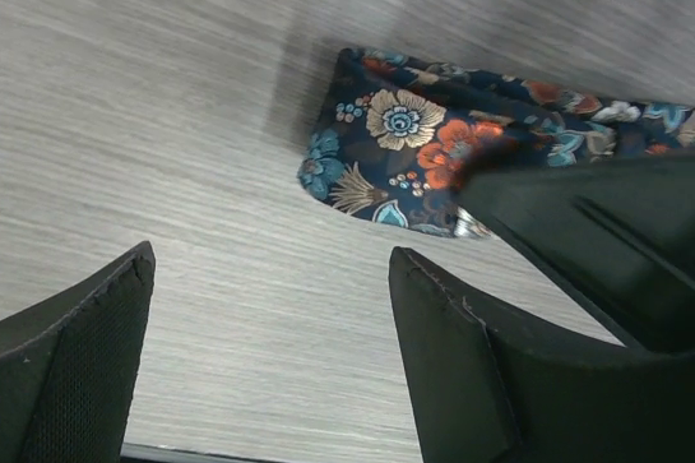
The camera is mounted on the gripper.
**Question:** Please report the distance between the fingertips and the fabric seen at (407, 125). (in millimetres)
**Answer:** 62

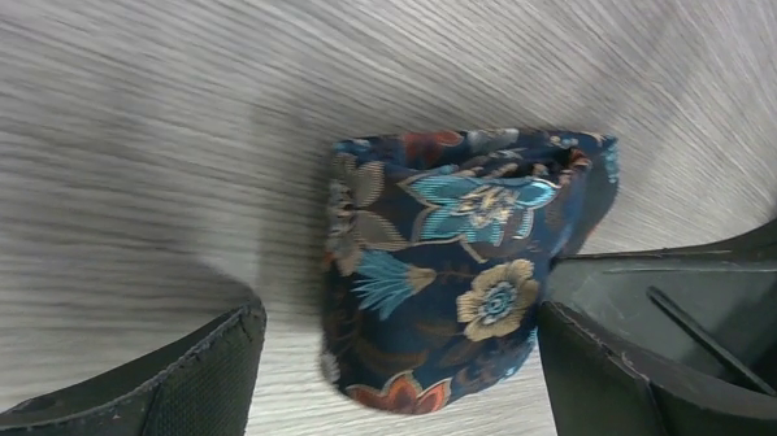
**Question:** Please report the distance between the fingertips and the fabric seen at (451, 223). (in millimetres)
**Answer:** 36

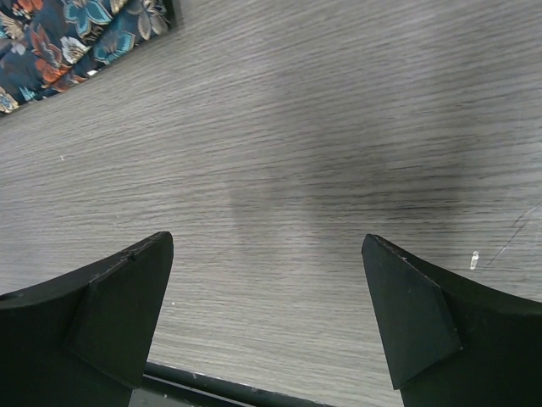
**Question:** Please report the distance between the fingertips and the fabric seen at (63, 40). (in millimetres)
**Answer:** 170

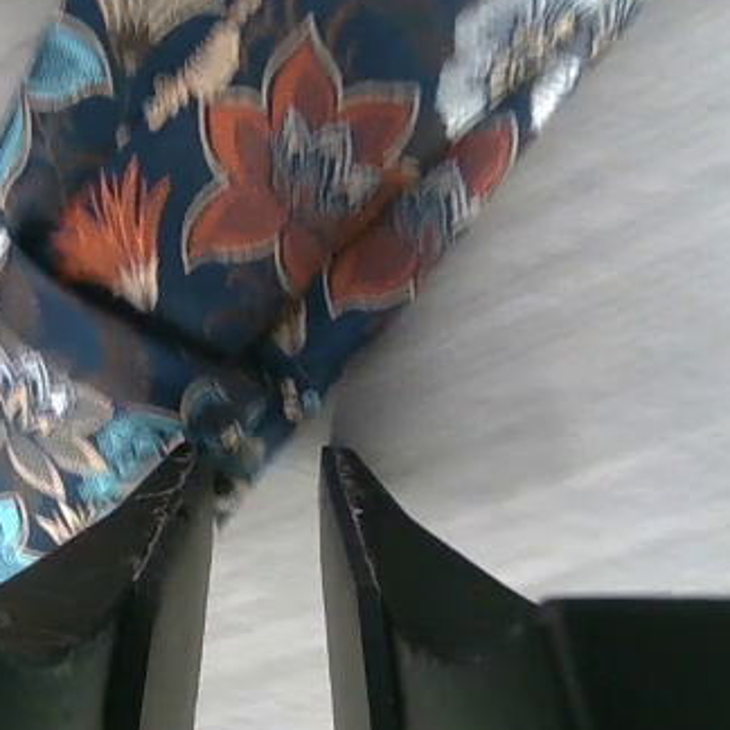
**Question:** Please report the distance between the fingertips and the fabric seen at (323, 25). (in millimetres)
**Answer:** 72

